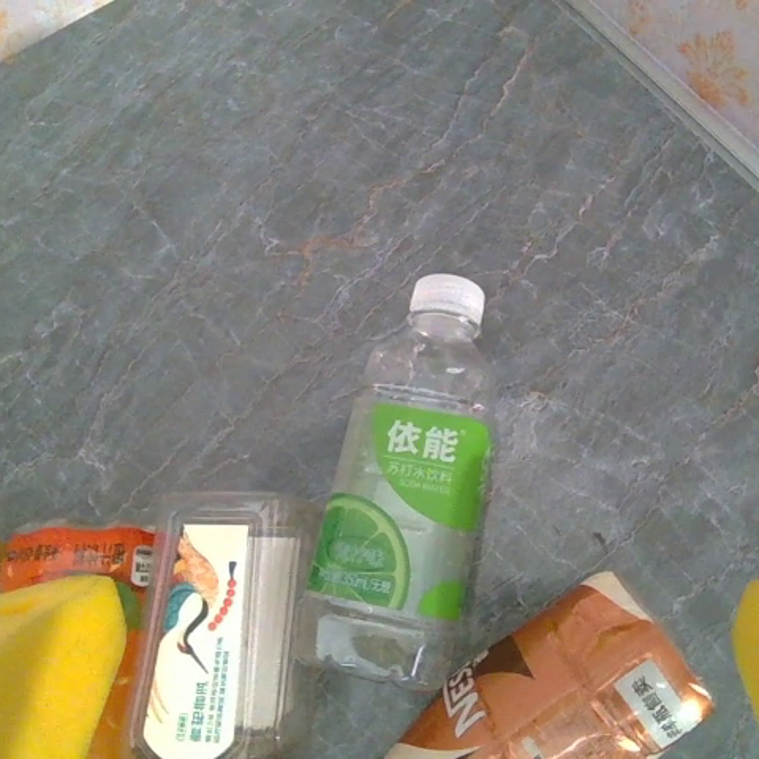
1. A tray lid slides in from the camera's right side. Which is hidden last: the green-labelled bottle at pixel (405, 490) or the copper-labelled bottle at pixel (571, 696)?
the green-labelled bottle
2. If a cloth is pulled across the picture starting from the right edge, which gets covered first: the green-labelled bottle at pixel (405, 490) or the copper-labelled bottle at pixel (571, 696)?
the copper-labelled bottle
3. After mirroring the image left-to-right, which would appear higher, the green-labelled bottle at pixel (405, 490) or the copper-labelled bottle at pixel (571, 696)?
the green-labelled bottle
